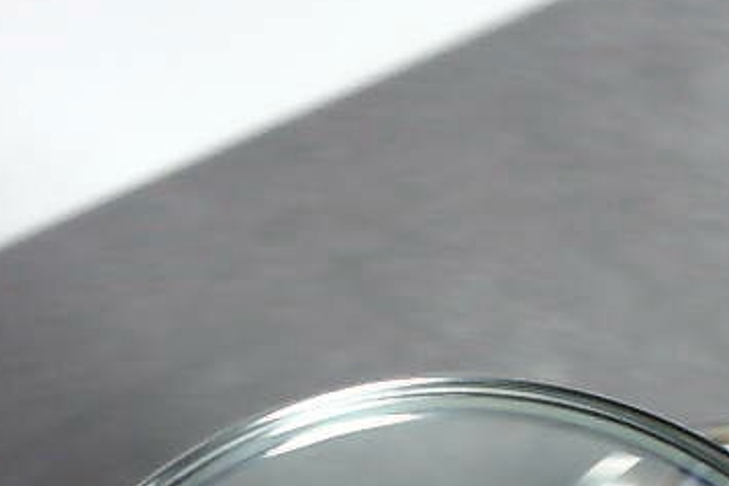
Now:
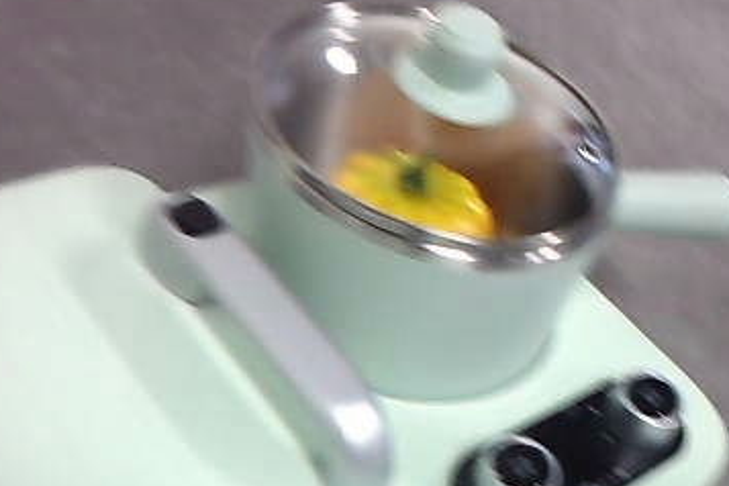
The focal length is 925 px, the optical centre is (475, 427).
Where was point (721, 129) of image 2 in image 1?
out of view
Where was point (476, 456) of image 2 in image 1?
out of view
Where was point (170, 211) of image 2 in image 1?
out of view
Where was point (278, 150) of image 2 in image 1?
out of view
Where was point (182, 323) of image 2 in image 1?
out of view
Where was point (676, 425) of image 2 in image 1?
out of view
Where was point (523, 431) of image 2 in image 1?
out of view
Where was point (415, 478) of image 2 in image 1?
out of view
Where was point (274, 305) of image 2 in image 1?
out of view
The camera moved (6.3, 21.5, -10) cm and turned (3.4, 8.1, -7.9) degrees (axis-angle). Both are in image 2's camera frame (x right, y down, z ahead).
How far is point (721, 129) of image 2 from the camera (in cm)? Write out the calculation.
In image 1: out of view, so can't triangulate
Depth ≈ 74.4 cm
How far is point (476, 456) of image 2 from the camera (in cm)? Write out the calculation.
In image 1: out of view, so can't triangulate
Depth ≈ 38.9 cm
